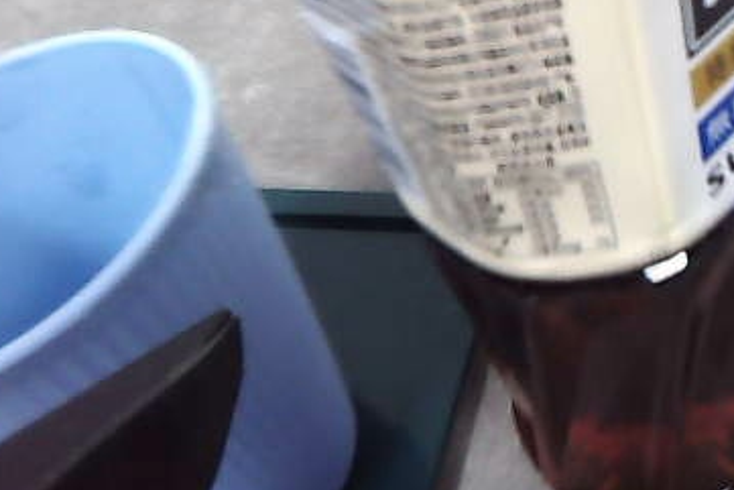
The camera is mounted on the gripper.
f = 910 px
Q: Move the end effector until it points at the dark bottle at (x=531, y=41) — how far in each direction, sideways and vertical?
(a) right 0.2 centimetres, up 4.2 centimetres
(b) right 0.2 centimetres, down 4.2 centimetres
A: a
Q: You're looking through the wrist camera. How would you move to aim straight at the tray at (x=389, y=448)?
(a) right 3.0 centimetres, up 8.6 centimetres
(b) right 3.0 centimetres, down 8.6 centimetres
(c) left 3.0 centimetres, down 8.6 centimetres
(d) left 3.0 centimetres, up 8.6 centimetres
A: c
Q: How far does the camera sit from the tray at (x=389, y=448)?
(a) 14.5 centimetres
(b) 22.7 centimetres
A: b
